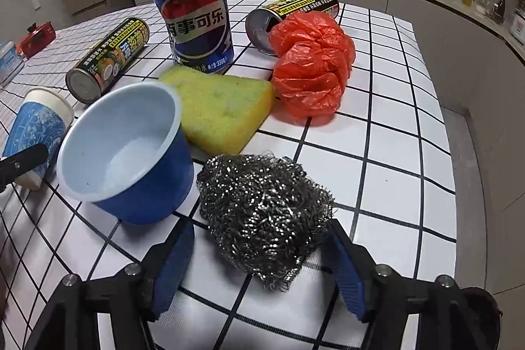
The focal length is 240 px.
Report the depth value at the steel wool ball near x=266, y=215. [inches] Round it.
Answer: 3 in
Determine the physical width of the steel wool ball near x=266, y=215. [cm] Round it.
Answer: 7 cm
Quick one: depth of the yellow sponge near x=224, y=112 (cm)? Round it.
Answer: 15 cm
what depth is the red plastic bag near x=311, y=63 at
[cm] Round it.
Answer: 15 cm
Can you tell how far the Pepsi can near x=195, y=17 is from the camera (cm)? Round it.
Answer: 16 cm
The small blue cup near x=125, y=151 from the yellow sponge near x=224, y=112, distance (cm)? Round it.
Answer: 8 cm
